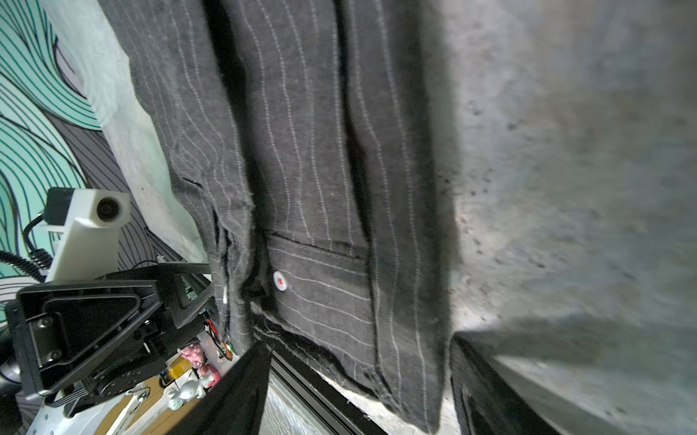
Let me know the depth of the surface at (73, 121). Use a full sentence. The surface at (73, 121) lies at roughly 453 mm from the camera.
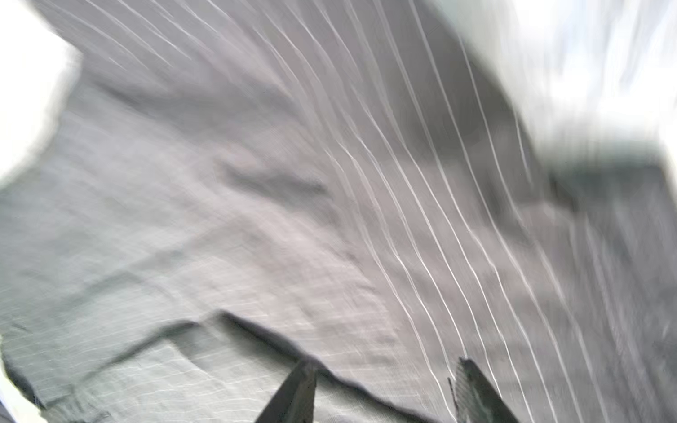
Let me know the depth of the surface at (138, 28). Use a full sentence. The surface at (138, 28) lies at roughly 205 mm from the camera.
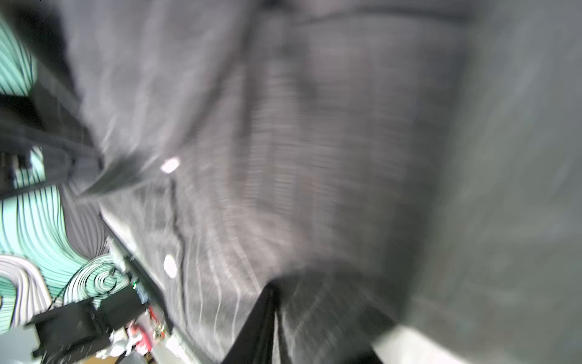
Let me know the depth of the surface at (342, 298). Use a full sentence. The surface at (342, 298) lies at roughly 90 mm from the camera.
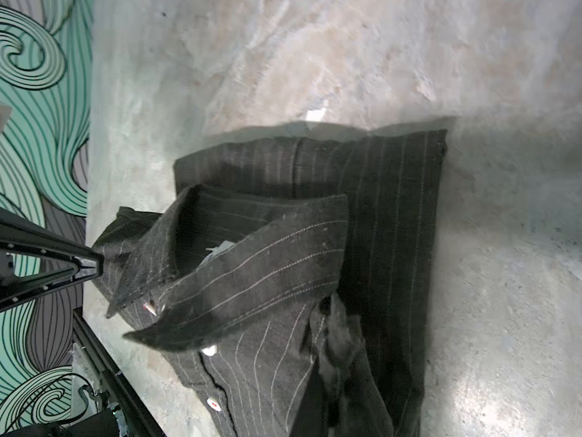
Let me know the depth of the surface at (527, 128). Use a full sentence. The surface at (527, 128) lies at roughly 118 mm from the camera.
